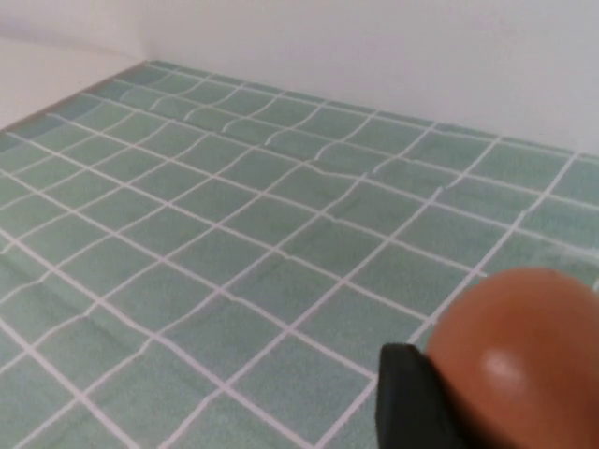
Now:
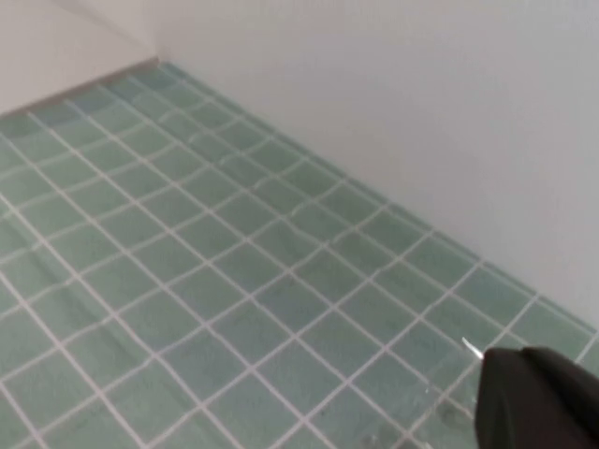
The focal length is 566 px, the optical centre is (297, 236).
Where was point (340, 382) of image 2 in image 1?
[420, 322]
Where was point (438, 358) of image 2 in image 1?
[555, 269]
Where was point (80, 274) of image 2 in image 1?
[58, 266]
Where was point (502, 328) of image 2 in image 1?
out of view
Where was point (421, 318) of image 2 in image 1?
[515, 228]
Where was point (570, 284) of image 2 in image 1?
out of view
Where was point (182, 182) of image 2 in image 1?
[180, 156]
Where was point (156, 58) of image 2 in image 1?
[145, 61]
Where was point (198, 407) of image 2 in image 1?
[220, 389]
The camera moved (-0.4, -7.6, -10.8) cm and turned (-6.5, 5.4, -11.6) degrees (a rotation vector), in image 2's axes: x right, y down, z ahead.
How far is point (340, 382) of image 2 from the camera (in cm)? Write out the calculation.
Match in image 1: (420, 322)
Lens distortion: small
With the camera's turn undone = (420, 322) rotated by (6.5, -5.4, 11.6) degrees = (351, 274)
Disparity in y = 274 - 382 = -108 px
Pixels from centre = 274 - 236 = 38 px
Depth = (focal length * move down - pixels from centre * move ahead) / disparity = (566 * (-7.6) - 38 * (-10.8)) / (-108) = (-4301.6 - (-410.4)) / (-108) = -3891.2 / (-108) = 36.0 cm
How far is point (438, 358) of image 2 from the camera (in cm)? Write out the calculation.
Match in image 1: (555, 269)
Lens distortion: small
With the camera's turn undone = (555, 269) rotated by (6.5, -5.4, 11.6) degrees = (487, 249)
Disparity in y = 249 - 358 = -109 px
Pixels from centre = 249 - 236 = 13 px
Depth = (focal length * move down - pixels from centre * move ahead) / disparity = (566 * (-7.6) - 13 * (-10.8)) / (-109) = (-4301.6 - (-140.4)) / (-109) = -4161.2 / (-109) = 38.2 cm
